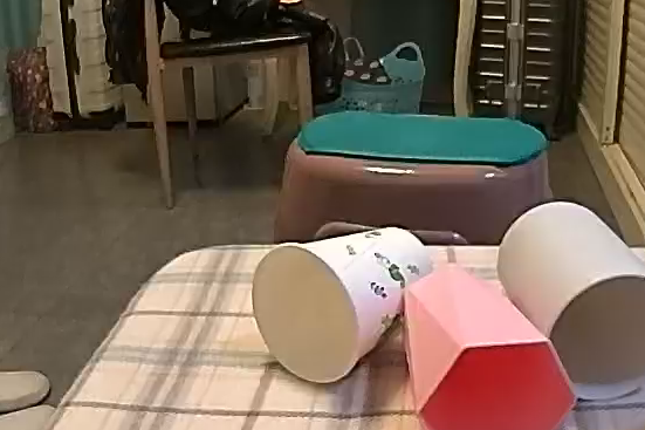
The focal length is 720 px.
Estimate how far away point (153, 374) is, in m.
0.359
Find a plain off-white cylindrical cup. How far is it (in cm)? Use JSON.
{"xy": [570, 274], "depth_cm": 33.4}
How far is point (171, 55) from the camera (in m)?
1.753
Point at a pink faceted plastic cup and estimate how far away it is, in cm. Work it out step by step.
Location: (492, 390)
Endpoints: (414, 399), (542, 335)
Size in pixels = sqrt((542 - 414)^2 + (399 - 335)^2) = 143 px
Actual size ≈ 5.8 cm
Distance = focal length * actual size / size in pixels = 720 * 5.8 / 143 = 29.2 cm
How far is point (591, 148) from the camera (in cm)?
229.0
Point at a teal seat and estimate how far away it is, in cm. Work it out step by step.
Location: (375, 137)
Endpoints: (300, 133), (545, 144)
Size in pixels = sqrt((545 - 300)^2 + (144 - 133)^2) = 245 px
Actual size ≈ 31.0 cm
Distance = focal length * actual size / size in pixels = 720 * 31.0 / 245 = 91.1 cm
